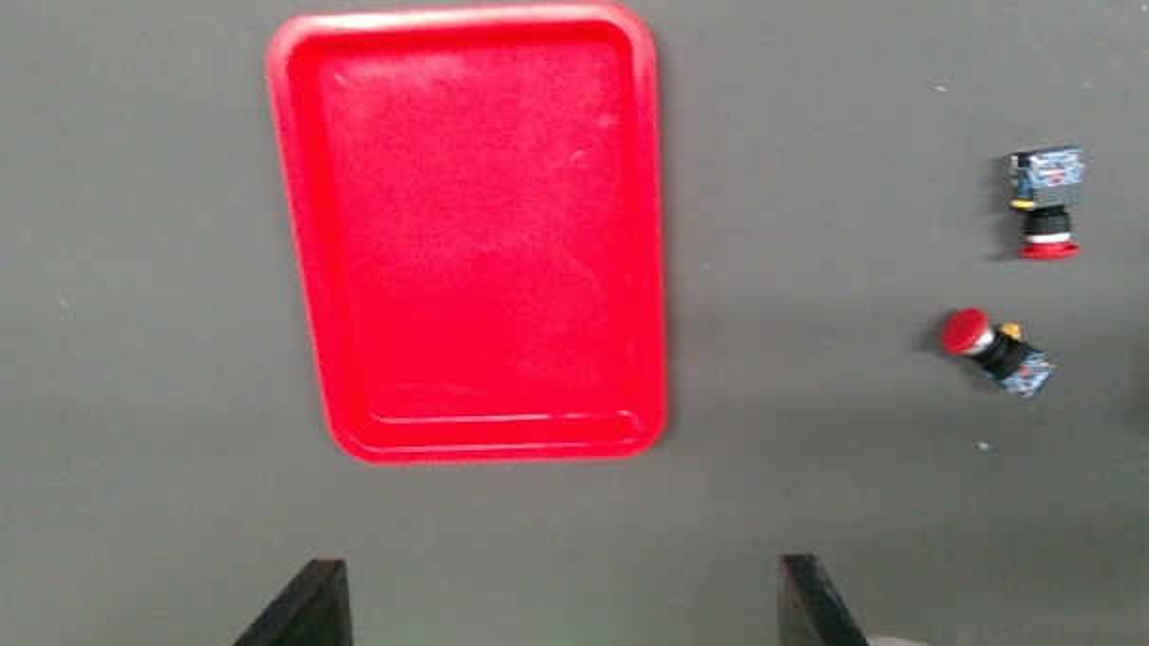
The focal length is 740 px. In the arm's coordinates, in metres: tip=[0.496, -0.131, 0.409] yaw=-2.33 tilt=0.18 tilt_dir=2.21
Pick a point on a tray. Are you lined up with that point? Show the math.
Tray: pixel (473, 225)
Going straight down, the gripper lands at: (615, 270)
Gap right in the image ≈ -0.104 m
Gap up in the image ≈ 0.036 m
Image right, in the arm's axes = (cos(yaw), sin(yaw)) = (cos(-2.33), sin(-2.33)) = (-0.688, -0.725)
Image up, in the arm's axes = (-sin(yaw), cos(yaw)) = (0.725, -0.688)
Move = gap right · image right + gap up · image up = -0.104 · (-0.688, -0.725) + 0.036 · (0.725, -0.688) = (0.098, 0.051) m
Goal = tip + move = (0.496, -0.131) + (0.098, 0.051) = (0.594, -0.080) m
Distance to move = √(0.098² + 0.051²) = 0.110 m
Lined up (within 0.02 m)? 0.110 ≥ 0.02, so no
